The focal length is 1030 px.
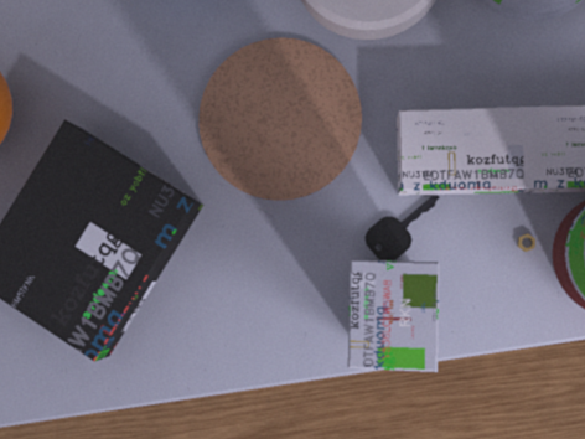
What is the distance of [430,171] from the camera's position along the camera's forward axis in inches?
23.95

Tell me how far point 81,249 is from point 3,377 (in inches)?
4.33

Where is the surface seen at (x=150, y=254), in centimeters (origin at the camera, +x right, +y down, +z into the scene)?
(-8.4, 2.1, 61.2)

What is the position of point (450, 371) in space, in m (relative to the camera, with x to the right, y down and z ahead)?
(0.220, 0.212, 1.468)

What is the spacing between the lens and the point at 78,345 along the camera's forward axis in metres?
0.612

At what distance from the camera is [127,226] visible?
614 millimetres

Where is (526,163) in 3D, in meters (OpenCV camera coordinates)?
(0.134, -0.032, 0.606)

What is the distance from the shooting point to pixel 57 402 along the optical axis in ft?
2.140

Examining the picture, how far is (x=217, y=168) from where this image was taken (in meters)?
0.649

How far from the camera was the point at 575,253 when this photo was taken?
0.572m

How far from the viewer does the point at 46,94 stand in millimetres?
662

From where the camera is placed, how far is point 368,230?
64.2 centimetres

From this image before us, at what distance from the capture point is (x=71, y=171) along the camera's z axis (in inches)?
24.31
